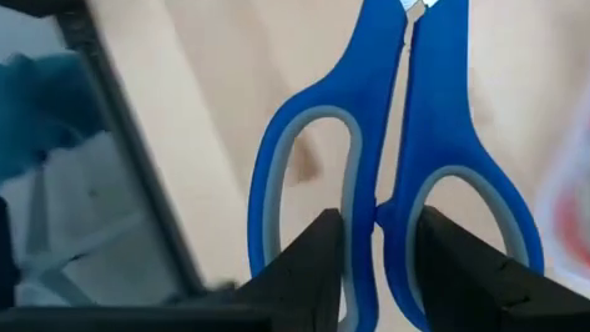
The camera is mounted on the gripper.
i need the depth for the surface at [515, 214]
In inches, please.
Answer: 3.5 in
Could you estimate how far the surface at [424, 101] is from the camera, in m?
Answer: 0.089 m
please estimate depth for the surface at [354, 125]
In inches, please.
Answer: 3.7 in
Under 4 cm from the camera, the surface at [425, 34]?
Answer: no
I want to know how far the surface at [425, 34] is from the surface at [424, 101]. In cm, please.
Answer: 1.5 cm
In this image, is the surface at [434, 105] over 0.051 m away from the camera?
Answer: yes
